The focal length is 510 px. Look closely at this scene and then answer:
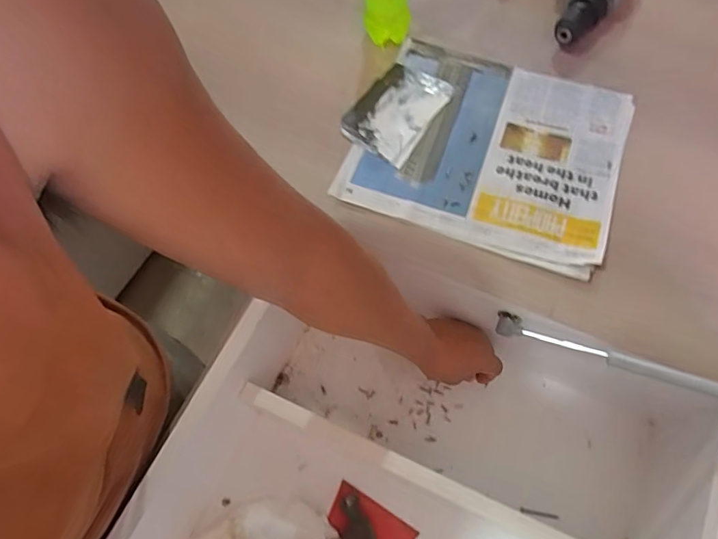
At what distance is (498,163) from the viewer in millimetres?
603

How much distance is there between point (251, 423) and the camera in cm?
67.2

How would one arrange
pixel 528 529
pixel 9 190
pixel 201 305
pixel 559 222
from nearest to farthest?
pixel 9 190 < pixel 528 529 < pixel 559 222 < pixel 201 305

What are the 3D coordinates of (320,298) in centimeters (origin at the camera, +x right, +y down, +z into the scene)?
(-3.1, 2.4, 42.0)

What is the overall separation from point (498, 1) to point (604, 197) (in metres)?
0.350

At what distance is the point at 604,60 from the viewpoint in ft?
2.185

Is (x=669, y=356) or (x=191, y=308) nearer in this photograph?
(x=669, y=356)

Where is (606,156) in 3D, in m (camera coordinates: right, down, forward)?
(0.300, -0.137, 0.598)

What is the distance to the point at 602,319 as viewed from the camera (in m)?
0.515

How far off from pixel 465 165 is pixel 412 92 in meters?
0.132

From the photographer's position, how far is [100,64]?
20.1 centimetres

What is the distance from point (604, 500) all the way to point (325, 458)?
14.00 inches

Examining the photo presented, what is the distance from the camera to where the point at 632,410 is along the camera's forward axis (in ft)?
2.111

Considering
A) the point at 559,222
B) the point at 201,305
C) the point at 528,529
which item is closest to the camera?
the point at 528,529

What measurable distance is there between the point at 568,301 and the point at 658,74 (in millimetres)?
368

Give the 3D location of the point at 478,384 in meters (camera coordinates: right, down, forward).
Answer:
(0.163, 0.157, 0.674)

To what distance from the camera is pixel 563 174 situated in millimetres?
590

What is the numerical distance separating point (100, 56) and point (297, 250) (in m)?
0.204

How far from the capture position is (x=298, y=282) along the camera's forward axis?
0.397m

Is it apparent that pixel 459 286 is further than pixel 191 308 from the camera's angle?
No

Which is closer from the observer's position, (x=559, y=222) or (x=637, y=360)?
(x=637, y=360)

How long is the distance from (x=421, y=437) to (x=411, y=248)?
25.8cm

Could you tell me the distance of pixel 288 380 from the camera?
0.694 metres
